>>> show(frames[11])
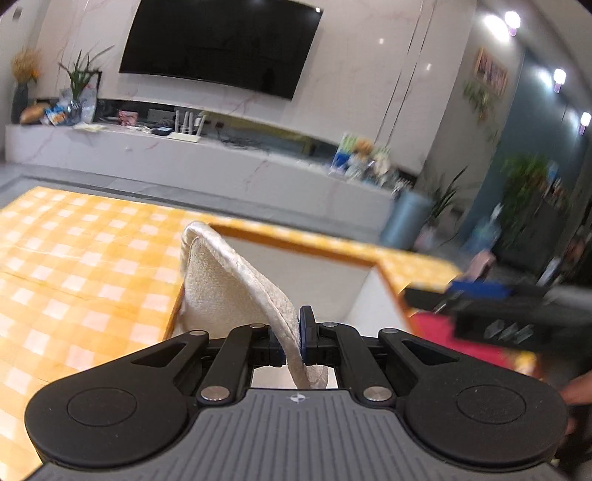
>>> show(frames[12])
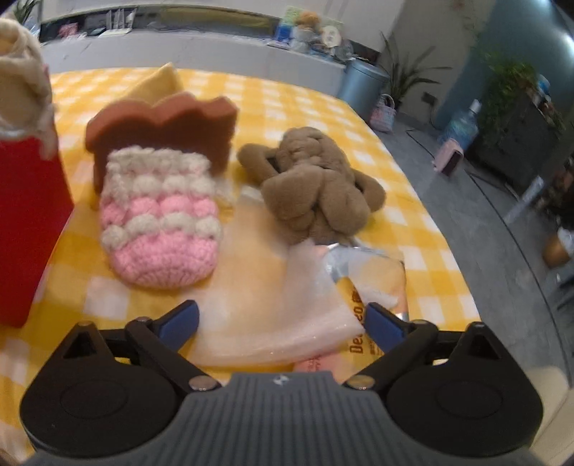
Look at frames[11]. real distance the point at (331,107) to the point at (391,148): 0.5 m
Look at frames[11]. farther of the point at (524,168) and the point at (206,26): the point at (524,168)
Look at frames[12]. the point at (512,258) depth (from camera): 1.1 m
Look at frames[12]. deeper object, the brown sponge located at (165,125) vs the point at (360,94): the point at (360,94)
